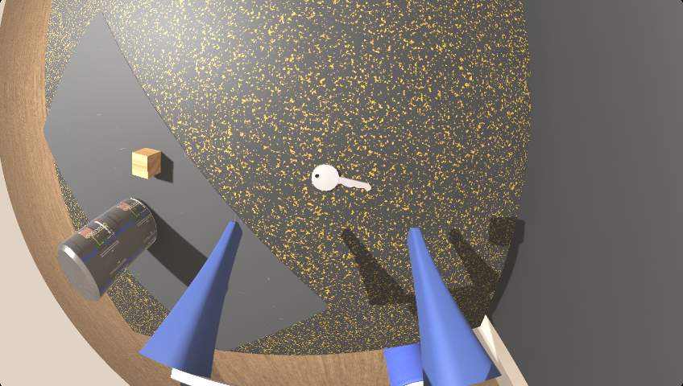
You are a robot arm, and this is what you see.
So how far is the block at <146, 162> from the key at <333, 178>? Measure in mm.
190
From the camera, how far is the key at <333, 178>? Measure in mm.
222
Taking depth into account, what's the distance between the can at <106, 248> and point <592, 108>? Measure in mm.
489
